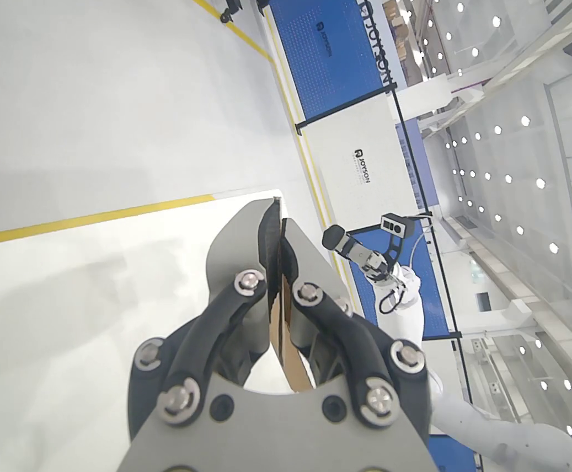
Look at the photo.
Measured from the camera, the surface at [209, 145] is 5.1 feet away.
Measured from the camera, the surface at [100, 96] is 3.2 feet away.
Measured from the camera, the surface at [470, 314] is 17.5 feet away.
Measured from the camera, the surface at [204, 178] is 4.8 feet away.
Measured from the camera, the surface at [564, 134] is 12.6 feet away.
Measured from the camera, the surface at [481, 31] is 14.4 feet away.
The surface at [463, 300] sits 19.1 feet from the camera.
